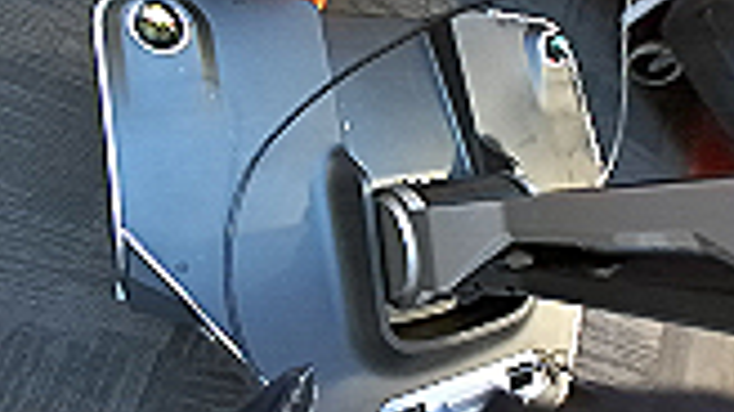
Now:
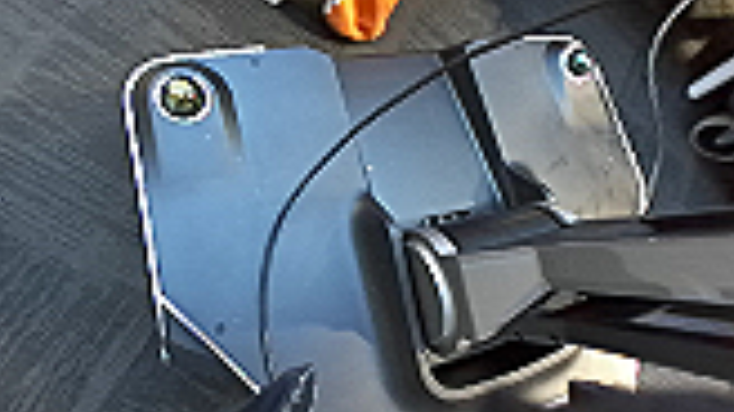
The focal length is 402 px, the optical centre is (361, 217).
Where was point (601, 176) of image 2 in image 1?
[565, 157]
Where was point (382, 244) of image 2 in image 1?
[354, 198]
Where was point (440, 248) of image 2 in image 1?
[410, 203]
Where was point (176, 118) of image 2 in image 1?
[150, 47]
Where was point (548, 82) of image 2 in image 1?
[525, 64]
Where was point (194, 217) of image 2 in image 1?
[162, 151]
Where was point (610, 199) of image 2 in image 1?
[571, 180]
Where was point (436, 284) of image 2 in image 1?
[404, 238]
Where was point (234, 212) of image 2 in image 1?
[205, 152]
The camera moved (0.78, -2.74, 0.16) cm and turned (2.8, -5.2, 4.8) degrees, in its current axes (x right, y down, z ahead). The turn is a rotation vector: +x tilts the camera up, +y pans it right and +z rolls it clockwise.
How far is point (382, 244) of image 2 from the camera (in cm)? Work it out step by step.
Same point in image 1: (354, 198)
Lens distortion: small
Without the rotation = (354, 198) rotated by (-2.8, 5.2, -4.8) degrees = (390, 217)
Disparity in y = 217 − 244 = -27 px
Pixels from centre = 217 − 217 = 0 px
Depth = (focal length × move down − pixels from centre × move ahead) / disparity = (402 × (-2.74) − 0 × 0.16) / (-27) = (-1101.48 − 0) / (-27) = -1101.48 / (-27) = 40.8 cm
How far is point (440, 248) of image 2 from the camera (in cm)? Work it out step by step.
Same point in image 1: (410, 203)
Lens distortion: small
Without the rotation = (410, 203) rotated by (-2.8, 5.2, -4.8) degrees = (447, 217)
Disparity in y = 217 − 248 = -31 px
Pixels from centre = 217 − 217 = 0 px
Depth = (focal length × move down − pixels from centre × move ahead) / disparity = (402 × (-2.74) − 0 × 0.16) / (-31) = (-1101.48 − 0) / (-31) = -1101.48 / (-31) = 35.5 cm
